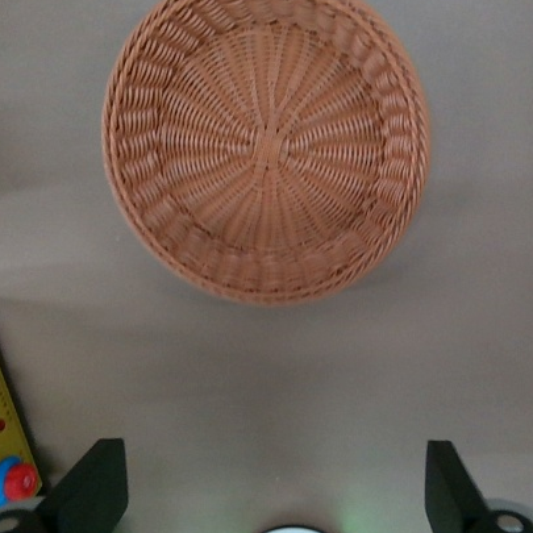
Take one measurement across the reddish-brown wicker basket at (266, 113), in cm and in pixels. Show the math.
Real size ~ 28.5 cm
Edges: (103, 135), (428, 135)
Size in the image = 428 - 103 = 325 px
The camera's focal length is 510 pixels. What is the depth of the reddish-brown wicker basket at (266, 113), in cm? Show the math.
Distance = focal length * real size / size in the image = 510 * 28.5 / 325 = 44.7 cm
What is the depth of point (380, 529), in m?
0.68
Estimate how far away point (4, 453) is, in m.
0.57
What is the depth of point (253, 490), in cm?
65.9
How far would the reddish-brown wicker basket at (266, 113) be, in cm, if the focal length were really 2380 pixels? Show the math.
Distance = focal length * real size / size in the image = 2380 * 28.5 / 325 = 208.7 cm
